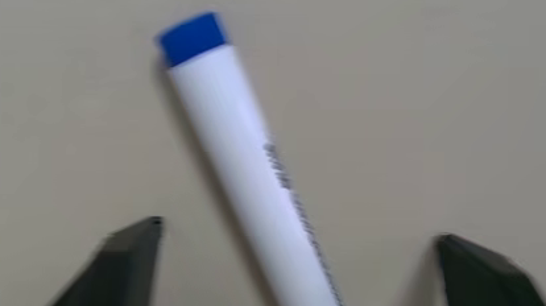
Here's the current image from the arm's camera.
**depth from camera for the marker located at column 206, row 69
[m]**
~0.115 m

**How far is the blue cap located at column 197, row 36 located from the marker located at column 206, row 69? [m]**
~0.007 m

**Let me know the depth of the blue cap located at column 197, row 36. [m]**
~0.114 m

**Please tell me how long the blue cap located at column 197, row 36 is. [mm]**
~14 mm

